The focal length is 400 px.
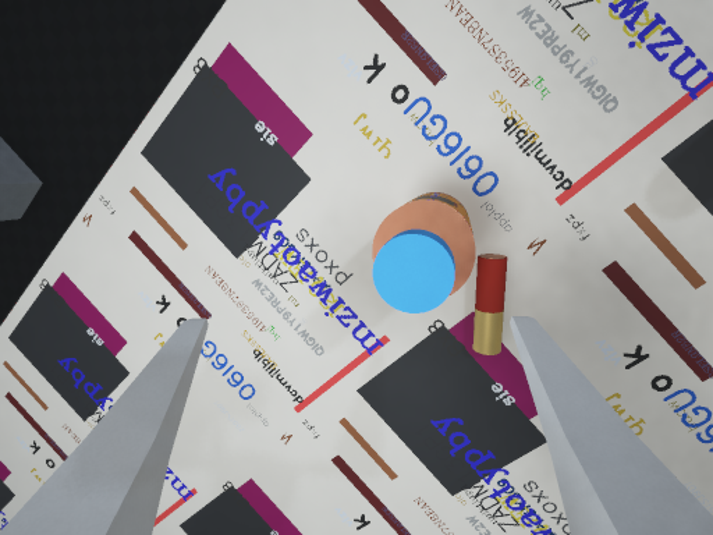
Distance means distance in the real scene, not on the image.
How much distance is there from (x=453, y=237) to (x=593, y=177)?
13.7 centimetres

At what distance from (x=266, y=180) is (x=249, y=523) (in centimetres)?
31.6

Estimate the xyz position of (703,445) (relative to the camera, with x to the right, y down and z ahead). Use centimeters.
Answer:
(22.7, 11.6, 26.2)

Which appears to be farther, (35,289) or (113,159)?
(113,159)

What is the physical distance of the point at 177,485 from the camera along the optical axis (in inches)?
15.22

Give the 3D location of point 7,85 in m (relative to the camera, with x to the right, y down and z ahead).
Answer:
(-1.088, -0.567, 1.248)

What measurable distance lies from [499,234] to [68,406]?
434mm

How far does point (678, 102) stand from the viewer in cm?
22.4

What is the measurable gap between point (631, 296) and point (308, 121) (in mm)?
240

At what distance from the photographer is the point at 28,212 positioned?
1342 millimetres

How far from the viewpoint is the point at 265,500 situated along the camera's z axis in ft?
1.19

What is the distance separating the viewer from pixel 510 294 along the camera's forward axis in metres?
0.27

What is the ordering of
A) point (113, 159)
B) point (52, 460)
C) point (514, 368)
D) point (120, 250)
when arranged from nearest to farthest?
point (514, 368) < point (120, 250) < point (52, 460) < point (113, 159)

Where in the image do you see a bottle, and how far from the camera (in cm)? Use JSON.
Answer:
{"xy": [419, 257], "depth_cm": 14.4}

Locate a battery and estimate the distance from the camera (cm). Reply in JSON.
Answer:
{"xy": [489, 303], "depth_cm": 25.7}

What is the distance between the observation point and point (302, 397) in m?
0.33

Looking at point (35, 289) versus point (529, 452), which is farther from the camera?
point (35, 289)

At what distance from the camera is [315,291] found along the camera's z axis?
305 millimetres

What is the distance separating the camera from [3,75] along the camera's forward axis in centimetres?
124.4
